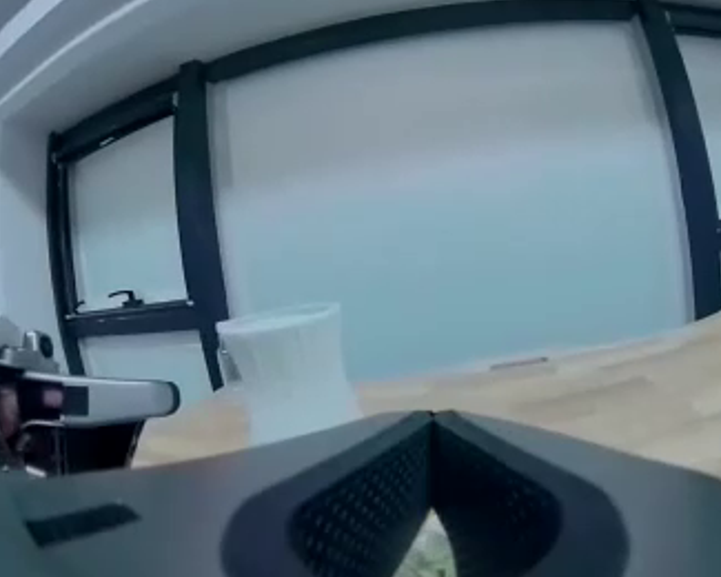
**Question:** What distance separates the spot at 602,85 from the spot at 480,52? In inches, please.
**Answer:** roughly 17.5 inches

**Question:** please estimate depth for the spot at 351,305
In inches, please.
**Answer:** roughly 43.8 inches

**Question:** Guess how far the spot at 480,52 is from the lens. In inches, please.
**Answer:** roughly 35.3 inches

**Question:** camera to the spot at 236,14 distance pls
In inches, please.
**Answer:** roughly 33.6 inches

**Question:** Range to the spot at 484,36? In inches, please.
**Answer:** roughly 34.8 inches

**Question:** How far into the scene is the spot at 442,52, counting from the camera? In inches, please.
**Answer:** roughly 36.5 inches

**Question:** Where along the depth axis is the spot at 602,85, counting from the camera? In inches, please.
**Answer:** roughly 31.9 inches

